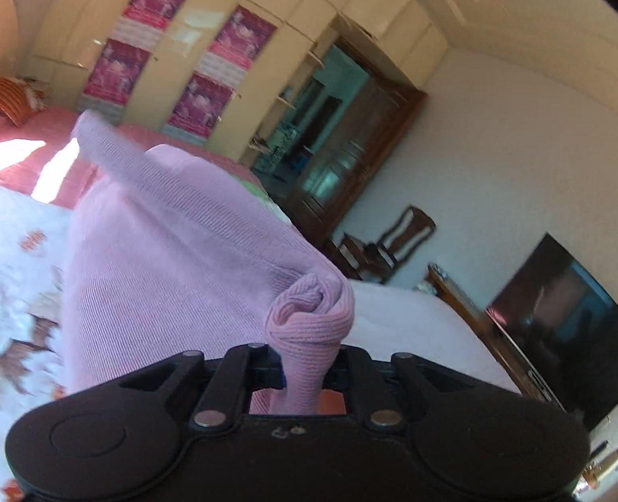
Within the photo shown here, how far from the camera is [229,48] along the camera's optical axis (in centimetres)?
181.2

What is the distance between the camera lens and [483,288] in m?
1.914

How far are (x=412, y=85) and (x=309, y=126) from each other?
3840 mm

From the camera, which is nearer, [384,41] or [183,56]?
[183,56]

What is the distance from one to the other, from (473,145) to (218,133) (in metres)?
2.133

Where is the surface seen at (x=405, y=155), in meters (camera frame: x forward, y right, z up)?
(2.702, 0.938, 0.928)

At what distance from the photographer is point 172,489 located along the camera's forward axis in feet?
0.123

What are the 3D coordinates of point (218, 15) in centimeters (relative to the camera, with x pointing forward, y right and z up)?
(158.7, -63.5, 172.5)

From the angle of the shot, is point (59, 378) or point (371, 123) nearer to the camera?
point (59, 378)

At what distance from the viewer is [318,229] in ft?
10.877

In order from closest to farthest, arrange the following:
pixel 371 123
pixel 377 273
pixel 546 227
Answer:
1. pixel 546 227
2. pixel 377 273
3. pixel 371 123

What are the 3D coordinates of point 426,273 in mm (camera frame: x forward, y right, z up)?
(2322, 967, -176)

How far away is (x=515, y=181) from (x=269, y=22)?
7.285ft

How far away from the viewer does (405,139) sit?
2725mm

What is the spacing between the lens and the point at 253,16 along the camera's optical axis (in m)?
1.699

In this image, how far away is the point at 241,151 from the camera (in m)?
2.433

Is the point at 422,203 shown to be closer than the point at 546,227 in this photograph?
No

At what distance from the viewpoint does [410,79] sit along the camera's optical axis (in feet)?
8.416

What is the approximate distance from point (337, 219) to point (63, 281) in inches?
118.52

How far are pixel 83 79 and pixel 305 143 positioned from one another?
4975 millimetres

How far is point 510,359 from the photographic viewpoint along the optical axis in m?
1.469

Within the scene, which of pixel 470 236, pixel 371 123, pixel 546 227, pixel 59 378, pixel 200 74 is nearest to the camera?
pixel 59 378

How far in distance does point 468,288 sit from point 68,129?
273.9 centimetres
